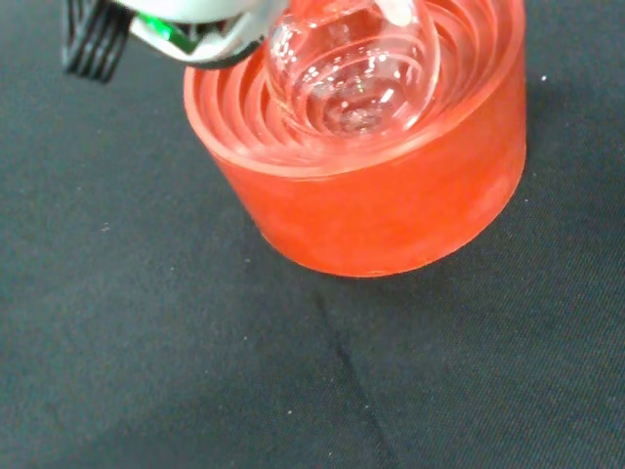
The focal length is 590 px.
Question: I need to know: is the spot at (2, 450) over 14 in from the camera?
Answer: No

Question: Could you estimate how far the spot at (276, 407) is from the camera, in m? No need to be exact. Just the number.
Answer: 0.16

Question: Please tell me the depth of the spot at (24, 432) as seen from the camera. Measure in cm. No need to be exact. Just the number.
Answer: 18

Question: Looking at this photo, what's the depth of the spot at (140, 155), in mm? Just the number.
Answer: 240

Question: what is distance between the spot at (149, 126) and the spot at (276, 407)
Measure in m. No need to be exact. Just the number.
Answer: 0.14

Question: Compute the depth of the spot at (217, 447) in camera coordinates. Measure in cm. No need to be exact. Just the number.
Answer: 16

